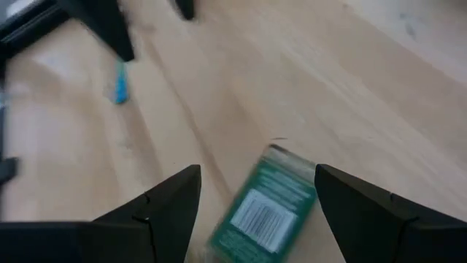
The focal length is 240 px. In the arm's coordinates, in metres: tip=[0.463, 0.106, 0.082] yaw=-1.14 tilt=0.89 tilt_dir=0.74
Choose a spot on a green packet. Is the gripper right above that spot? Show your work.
Green packet: pixel (255, 234)
Spot straight below the gripper: (272, 189)
Error right in the image ≈ -0.012 m
Error up in the image ≈ -0.023 m
Image right, in the arm's axes = (cos(yaw), sin(yaw)) = (cos(-1.14), sin(-1.14)) = (0.418, -0.909)
Image up, in the arm's axes = (-sin(yaw), cos(yaw)) = (0.909, 0.418)
Move = error right × image right + error up × image up = -0.012 × (0.418, -0.909) + (-0.023) × (0.909, 0.418) = (-0.026, 0.001) m
New position = tip + move = (0.463, 0.106) + (-0.026, 0.001) = (0.437, 0.107) m
Length of the move = √((-0.026)² + 0.001²) = 0.026 m
Lined up (within 0.02 m)? 0.026 ≥ 0.02, so no
